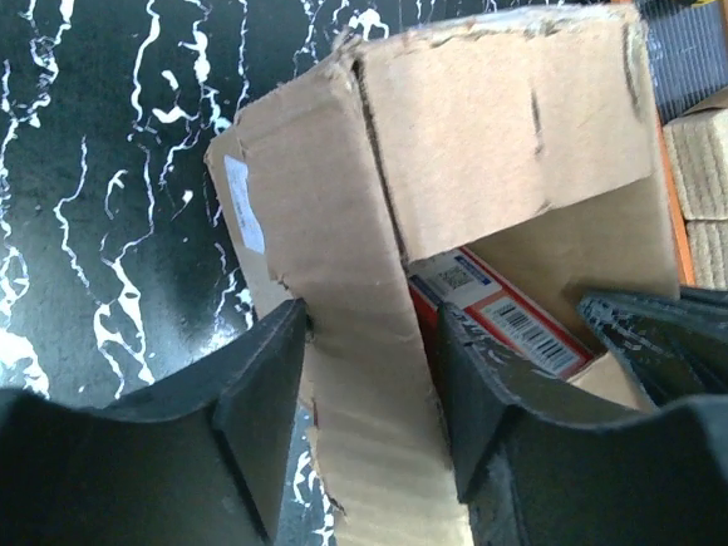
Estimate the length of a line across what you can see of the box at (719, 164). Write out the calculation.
True span ~ 12.6 cm
Endpoints: (719, 91), (719, 219)
Apparent span = 219 - 91 = 128 px
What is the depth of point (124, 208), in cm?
27.6
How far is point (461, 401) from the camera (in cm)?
11.1
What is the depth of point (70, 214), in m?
0.26
